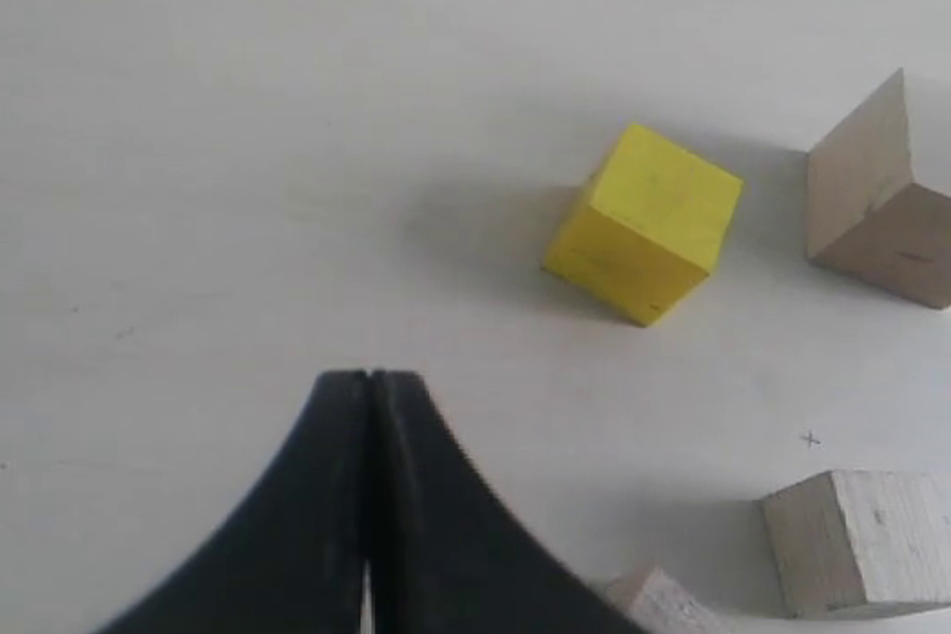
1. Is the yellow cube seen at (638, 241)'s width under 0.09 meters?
Yes.
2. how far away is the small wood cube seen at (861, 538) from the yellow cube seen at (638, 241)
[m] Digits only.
0.14
